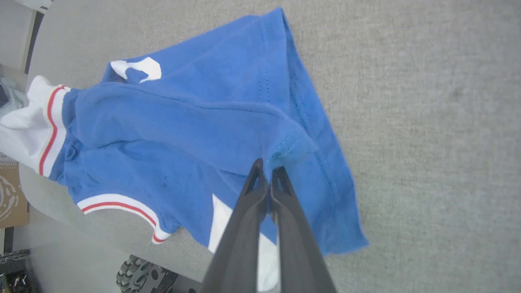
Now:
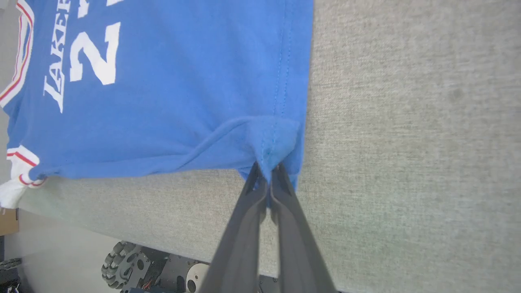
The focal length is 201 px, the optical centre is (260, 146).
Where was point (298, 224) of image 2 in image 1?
on the gripper
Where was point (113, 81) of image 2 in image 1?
hidden
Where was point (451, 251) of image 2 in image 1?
out of view
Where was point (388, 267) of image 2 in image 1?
out of view
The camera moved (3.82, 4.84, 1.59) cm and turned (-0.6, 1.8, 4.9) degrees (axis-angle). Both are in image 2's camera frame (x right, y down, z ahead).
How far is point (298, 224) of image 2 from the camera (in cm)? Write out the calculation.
Same point in image 1: it moves with the camera, so can't triangulate
Depth by eye ≈ 6.7 cm
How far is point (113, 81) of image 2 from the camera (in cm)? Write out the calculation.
Same point in image 1: hidden, so can't triangulate
Depth by eye ≈ 17.9 cm
